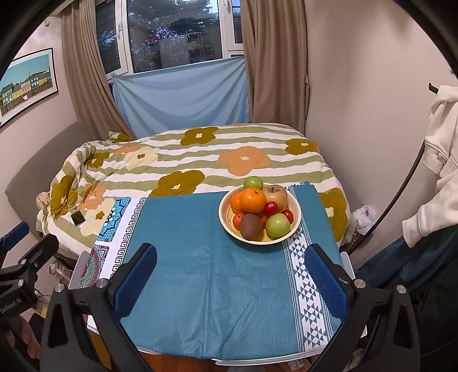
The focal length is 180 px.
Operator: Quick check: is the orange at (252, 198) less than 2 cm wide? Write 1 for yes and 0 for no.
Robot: 0
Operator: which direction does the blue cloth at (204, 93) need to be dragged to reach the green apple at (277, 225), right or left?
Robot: right
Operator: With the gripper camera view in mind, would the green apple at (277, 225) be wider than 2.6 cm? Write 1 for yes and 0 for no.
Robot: 1
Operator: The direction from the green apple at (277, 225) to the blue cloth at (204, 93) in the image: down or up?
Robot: up
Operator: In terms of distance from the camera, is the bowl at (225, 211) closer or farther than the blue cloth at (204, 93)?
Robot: closer
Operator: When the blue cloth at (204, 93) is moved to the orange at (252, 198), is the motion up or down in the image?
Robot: down
